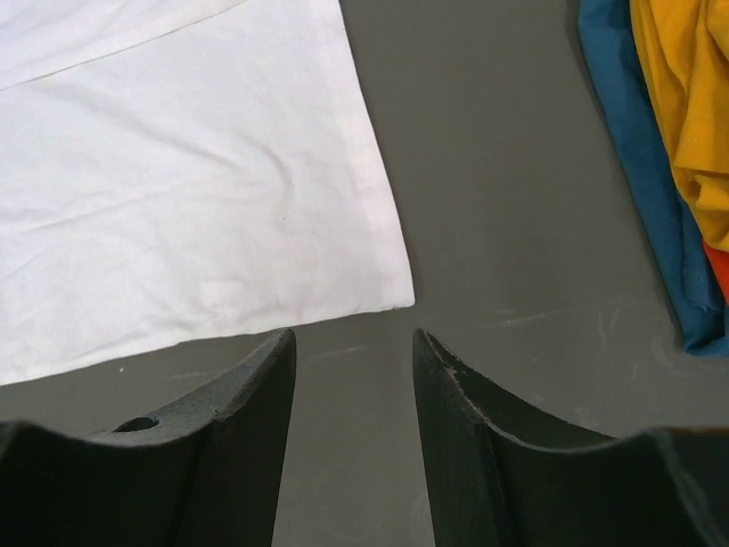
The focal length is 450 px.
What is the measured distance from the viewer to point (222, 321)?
29.7cm

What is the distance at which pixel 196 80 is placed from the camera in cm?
31.9

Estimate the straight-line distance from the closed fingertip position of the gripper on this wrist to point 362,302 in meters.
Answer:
0.135

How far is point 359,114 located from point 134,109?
16.7cm

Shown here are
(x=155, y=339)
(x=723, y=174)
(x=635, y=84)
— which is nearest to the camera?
(x=723, y=174)

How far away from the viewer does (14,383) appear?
31.6 cm

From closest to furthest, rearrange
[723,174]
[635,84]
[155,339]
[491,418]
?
[491,418] → [723,174] → [635,84] → [155,339]

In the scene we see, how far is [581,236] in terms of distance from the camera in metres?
0.270

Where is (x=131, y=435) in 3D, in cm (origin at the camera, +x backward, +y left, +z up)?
(-6.3, 3.3, -2.3)

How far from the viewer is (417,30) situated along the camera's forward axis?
30.1cm

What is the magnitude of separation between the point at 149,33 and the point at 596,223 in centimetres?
34.0

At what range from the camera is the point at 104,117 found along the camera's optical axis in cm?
32.7

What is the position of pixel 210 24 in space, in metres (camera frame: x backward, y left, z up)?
(-0.322, 0.113, 0.184)

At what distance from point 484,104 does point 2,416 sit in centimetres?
39.8

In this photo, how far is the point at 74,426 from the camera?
1.002 feet

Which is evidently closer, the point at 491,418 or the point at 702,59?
the point at 491,418

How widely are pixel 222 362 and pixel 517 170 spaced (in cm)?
22.8

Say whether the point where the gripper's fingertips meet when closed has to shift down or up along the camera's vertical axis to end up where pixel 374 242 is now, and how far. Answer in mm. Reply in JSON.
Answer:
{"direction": "up", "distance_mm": 43}

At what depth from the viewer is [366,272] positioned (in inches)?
11.25

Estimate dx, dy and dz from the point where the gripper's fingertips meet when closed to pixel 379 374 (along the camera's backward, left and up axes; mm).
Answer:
(-130, -13, -40)

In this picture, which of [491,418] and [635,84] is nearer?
[491,418]

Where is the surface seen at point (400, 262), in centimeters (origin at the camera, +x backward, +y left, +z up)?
(-28.3, -2.3, 0.9)

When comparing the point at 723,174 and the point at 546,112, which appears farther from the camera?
the point at 546,112

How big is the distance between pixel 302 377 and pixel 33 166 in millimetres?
259

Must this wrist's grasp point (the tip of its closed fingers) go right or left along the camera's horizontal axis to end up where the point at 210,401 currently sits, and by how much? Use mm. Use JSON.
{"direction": "left", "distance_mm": 26}

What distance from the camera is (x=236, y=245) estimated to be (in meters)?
0.301

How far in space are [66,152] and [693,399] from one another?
0.447 meters
